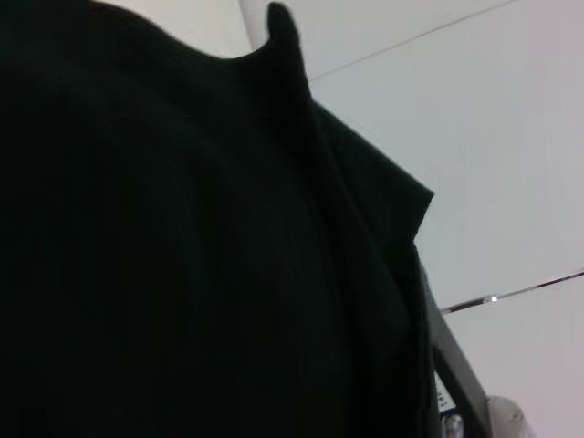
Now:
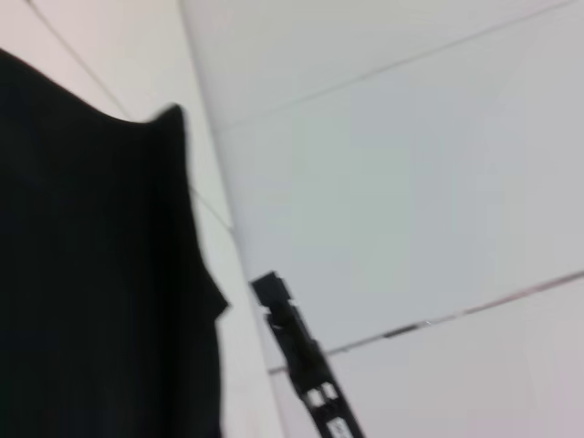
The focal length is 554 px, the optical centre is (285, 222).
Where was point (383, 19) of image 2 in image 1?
out of view
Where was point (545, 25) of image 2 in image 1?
out of view
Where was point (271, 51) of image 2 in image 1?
[337, 15]
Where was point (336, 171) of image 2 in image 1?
[405, 141]
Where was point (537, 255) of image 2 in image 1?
out of view
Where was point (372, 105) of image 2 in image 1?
[445, 70]
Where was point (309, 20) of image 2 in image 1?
out of view
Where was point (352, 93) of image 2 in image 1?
[423, 58]
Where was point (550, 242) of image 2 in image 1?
out of view
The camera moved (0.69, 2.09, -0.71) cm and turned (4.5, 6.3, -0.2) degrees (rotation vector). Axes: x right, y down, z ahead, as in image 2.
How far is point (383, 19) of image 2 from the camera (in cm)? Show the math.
In image 1: out of view, so can't triangulate
Depth by eye ≈ 76.9 cm
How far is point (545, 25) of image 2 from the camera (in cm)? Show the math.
In image 1: out of view, so can't triangulate
Depth by eye ≈ 71.9 cm
